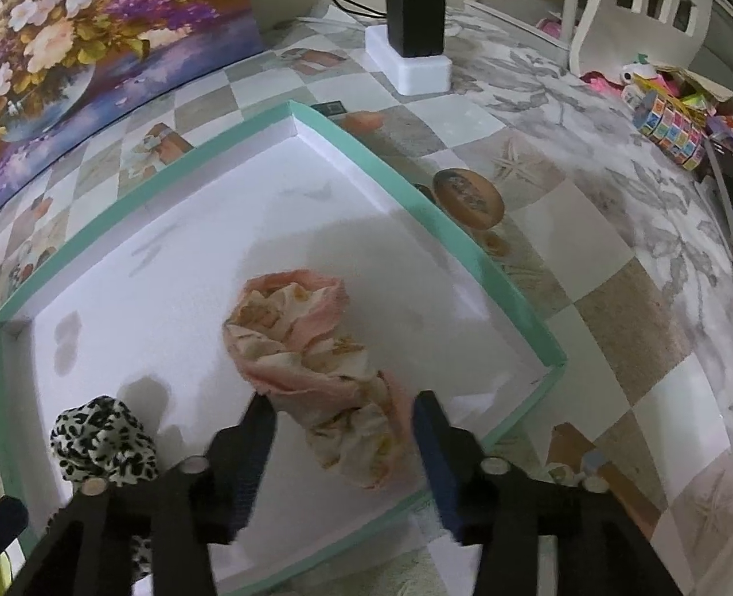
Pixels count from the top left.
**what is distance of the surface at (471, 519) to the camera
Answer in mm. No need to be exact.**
Approximately 64 millimetres

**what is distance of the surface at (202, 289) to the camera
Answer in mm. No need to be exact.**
Approximately 177 millimetres

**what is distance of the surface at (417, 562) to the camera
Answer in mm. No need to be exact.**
Approximately 116 millimetres

